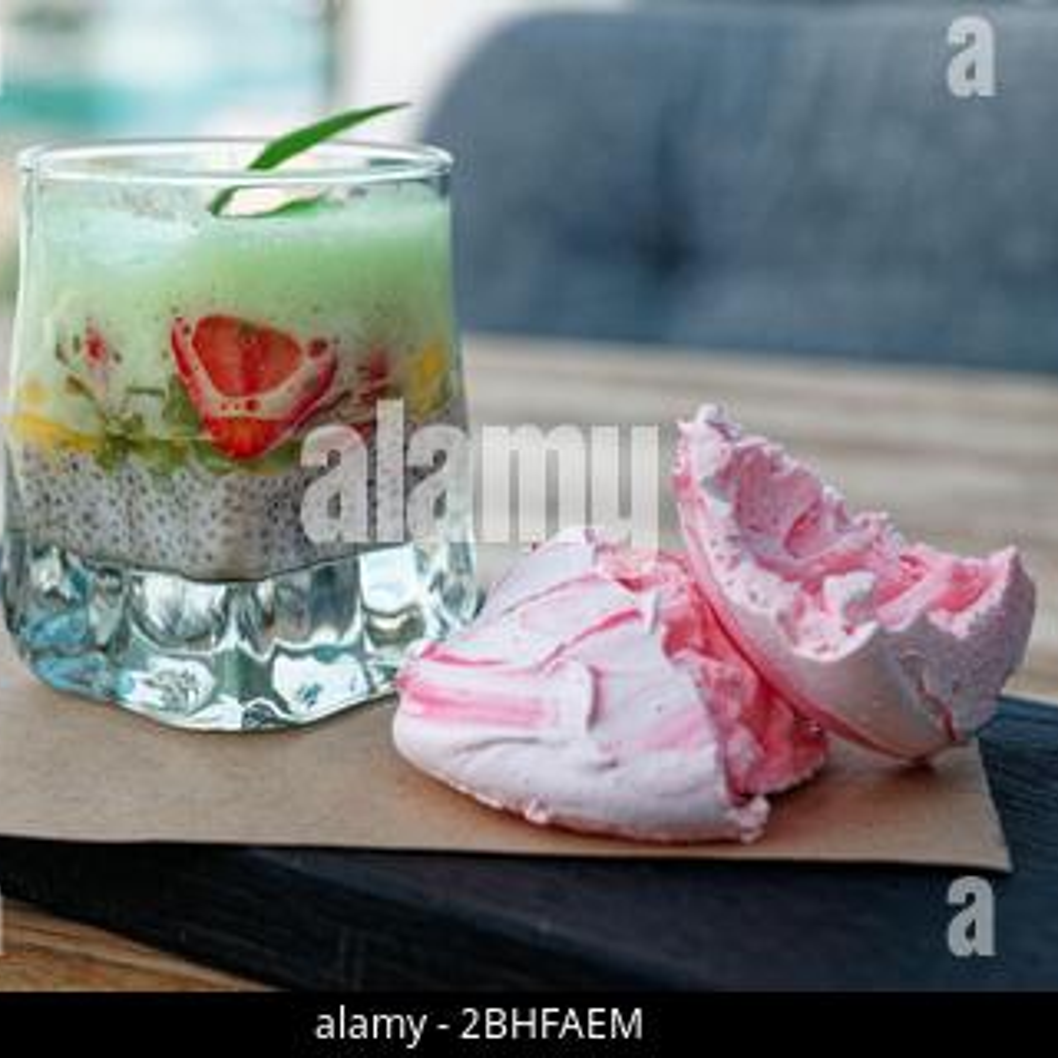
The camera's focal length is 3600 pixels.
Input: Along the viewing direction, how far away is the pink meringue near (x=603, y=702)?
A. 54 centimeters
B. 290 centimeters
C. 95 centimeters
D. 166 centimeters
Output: A.
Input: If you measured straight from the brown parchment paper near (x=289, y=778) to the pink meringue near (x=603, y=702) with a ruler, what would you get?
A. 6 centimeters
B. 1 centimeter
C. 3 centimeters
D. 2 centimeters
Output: A.
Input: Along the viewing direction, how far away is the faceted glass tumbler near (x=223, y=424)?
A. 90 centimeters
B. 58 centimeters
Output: B.
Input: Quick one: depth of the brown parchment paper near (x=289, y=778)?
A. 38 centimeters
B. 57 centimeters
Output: B.
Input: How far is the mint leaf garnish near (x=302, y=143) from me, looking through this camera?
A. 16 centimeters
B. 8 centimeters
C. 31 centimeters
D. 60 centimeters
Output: D.
